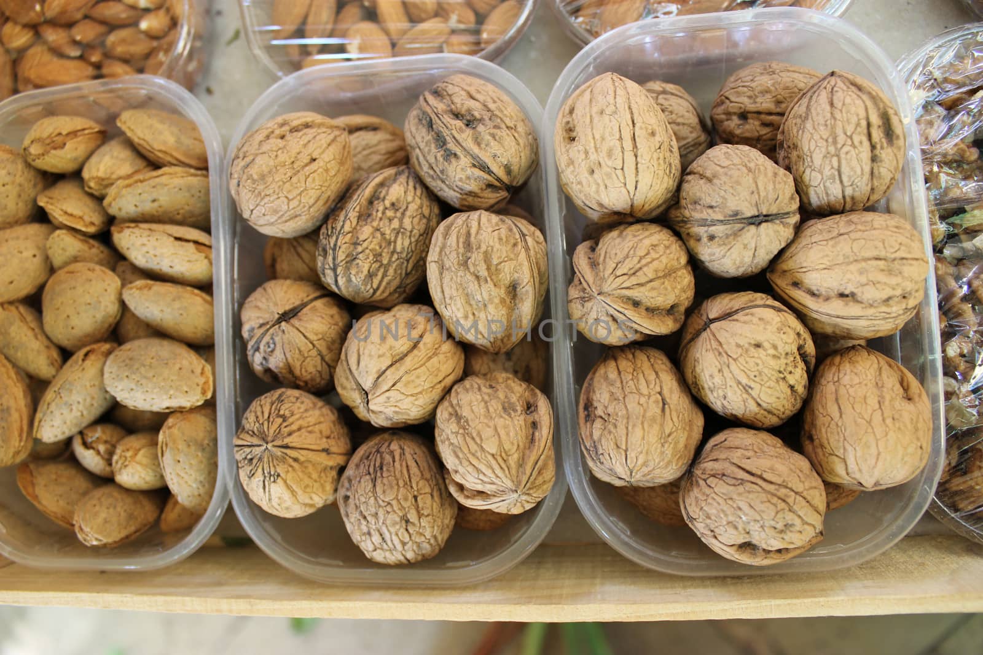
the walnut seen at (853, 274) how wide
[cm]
3.2
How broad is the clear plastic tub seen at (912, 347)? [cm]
11.5
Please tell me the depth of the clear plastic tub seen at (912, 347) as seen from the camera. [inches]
9.2
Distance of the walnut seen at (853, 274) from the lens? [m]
0.209
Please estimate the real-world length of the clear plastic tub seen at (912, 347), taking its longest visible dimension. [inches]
6.6
